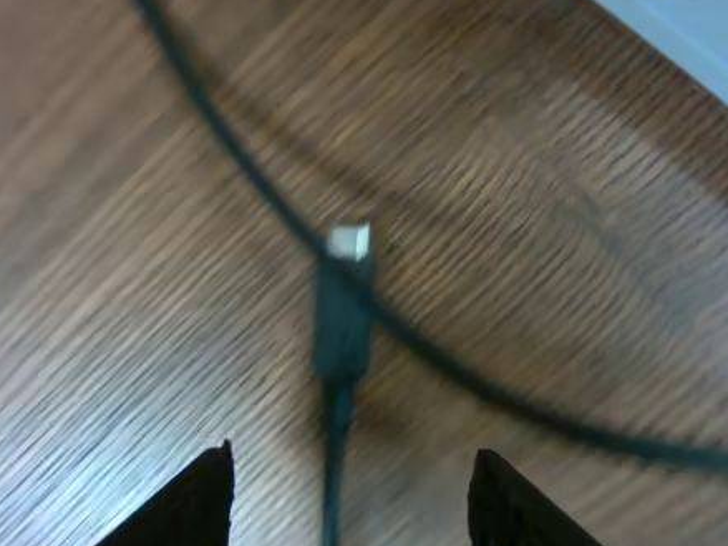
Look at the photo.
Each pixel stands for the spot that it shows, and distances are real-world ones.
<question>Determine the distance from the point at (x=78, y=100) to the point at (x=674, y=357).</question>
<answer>From the point at (x=78, y=100) to the point at (x=674, y=357) it is 5.5 inches.</answer>
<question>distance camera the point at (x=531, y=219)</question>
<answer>The distance from the camera to the point at (x=531, y=219) comes out to 4.4 inches.</answer>
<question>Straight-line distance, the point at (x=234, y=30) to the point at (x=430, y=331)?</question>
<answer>Straight-line distance, the point at (x=234, y=30) to the point at (x=430, y=331): 3.1 inches.</answer>
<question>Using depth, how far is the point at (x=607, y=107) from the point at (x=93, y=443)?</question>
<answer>Taking depth into account, the point at (x=607, y=107) and the point at (x=93, y=443) are 5.2 inches apart.</answer>
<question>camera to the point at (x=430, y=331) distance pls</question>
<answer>The point at (x=430, y=331) is at a depth of 4.4 inches.</answer>
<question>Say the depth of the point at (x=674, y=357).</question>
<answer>The range from the camera to the point at (x=674, y=357) is 4.2 inches.</answer>
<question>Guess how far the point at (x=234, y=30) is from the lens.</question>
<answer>The distance from the camera to the point at (x=234, y=30) is 4.6 inches.</answer>
